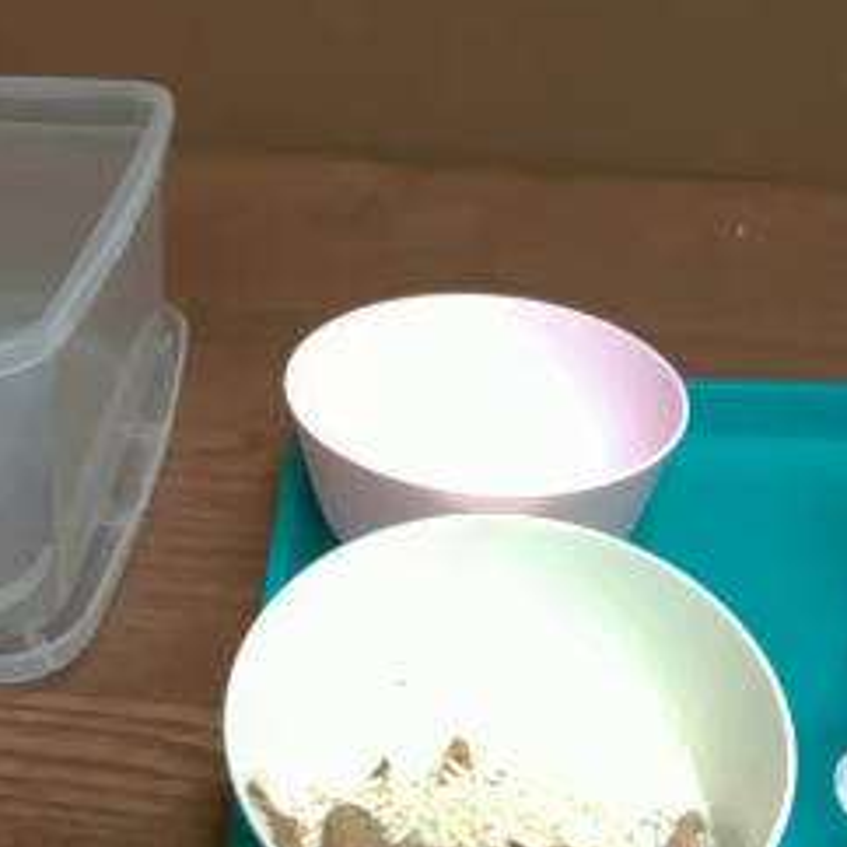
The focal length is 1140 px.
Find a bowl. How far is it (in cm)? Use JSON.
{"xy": [505, 631], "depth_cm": 29.0}
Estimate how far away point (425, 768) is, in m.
0.264
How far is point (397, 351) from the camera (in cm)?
38.2
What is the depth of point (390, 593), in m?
0.283
